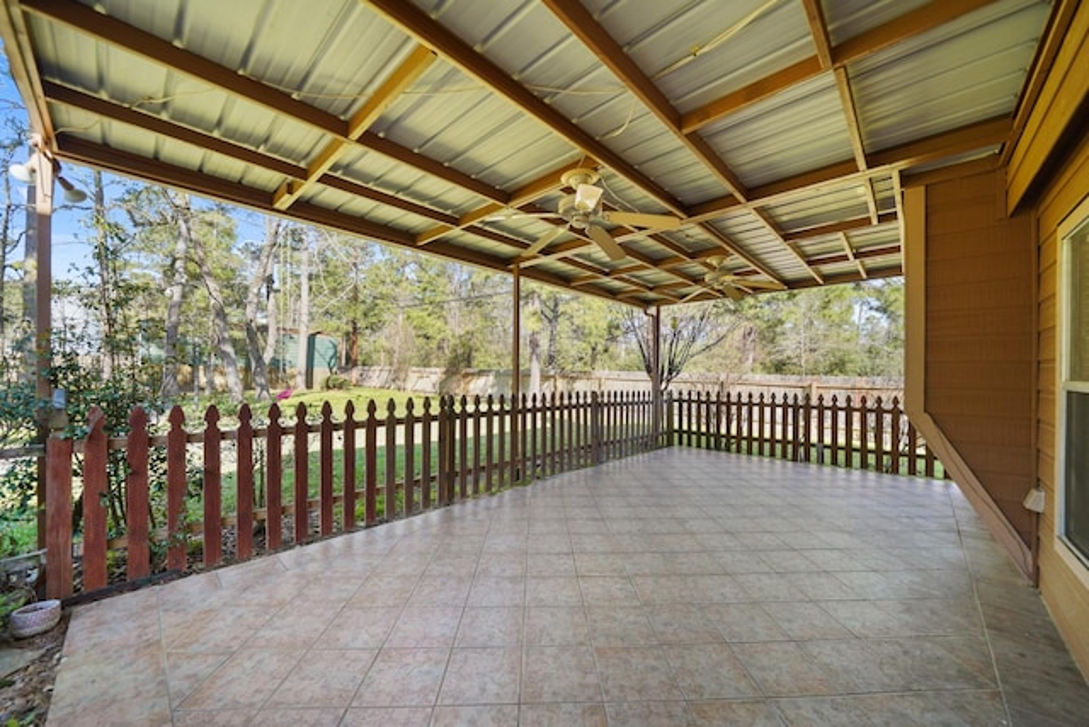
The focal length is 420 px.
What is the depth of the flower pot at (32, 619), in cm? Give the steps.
Opposite edges: (8, 627), (62, 611)
Physical span ≈ 26.9 cm
Span in pixels = √((62 − 8)² + (627 − 611)²) = 56 px
Distance = focal length × physical span / span in pixels = 420 × 26.9 / 56 = 201.8 cm
